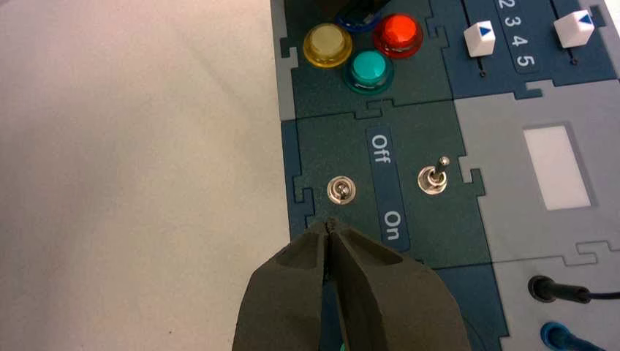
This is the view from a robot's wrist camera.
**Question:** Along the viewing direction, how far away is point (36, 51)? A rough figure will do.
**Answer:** 347 mm

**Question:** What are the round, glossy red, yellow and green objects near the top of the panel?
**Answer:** Push buttons

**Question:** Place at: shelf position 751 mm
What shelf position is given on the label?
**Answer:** 751 mm

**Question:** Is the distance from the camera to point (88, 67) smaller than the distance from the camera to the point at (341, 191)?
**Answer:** no

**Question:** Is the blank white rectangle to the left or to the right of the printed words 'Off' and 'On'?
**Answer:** Right

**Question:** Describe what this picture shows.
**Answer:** A dark gripper reaches over a puzzle-edged control panel with colored buttons, toggle switches, sliders and plugged-in cables, lying on a pale surface.

